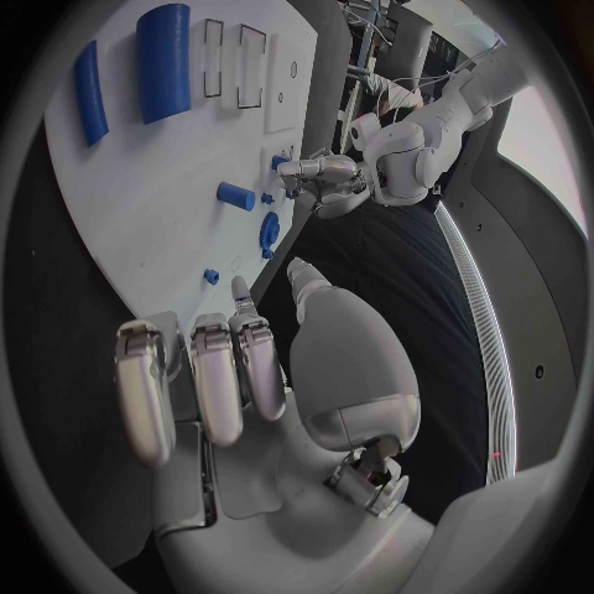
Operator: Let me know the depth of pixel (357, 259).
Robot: 107.6cm.
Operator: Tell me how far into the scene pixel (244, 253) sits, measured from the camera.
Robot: 26.2cm.
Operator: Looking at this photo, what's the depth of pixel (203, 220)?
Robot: 14.0cm.
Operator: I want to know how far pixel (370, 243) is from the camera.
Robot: 120.7cm.
